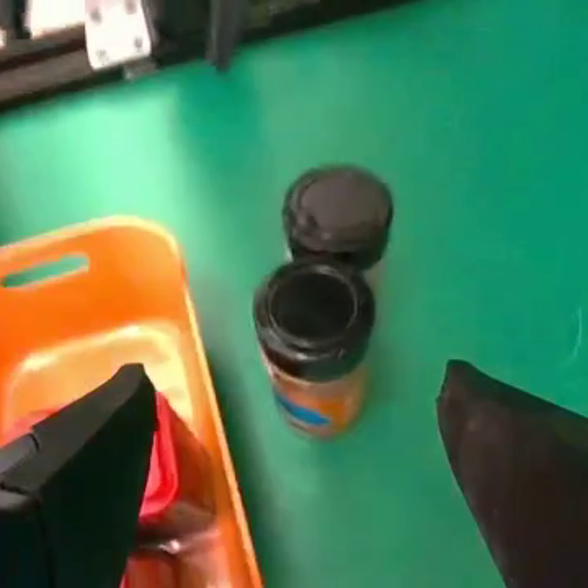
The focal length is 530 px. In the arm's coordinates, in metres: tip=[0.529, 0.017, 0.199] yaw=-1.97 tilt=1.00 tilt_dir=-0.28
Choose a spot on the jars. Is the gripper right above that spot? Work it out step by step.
Jars: at (316, 319)
Spot straight below the gripper: (341, 557)
Gap right in the picture ≈ 0.003 m
Gap up in the picture ≈ 0.058 m
Picture right, in the arm's axes = (cos(yaw), sin(yaw)) = (cos(-1.97), sin(-1.97)) = (-0.389, -0.921)
Picture up, in the arm's axes = (-sin(yaw), cos(yaw)) = (0.921, -0.389)
Move = gap right * picture right + gap up * picture up = 0.003 * (-0.389, -0.921) + 0.058 * (0.921, -0.389) = (0.052, -0.025) m
Goal = tip + move = (0.529, 0.017) + (0.052, -0.025) = (0.581, -0.008) m
Distance to move = sqrt(0.052^2 + (-0.025)^2) = 0.058 m
Lined up (within 0.02 m)? 0.058 >= 0.02, so no
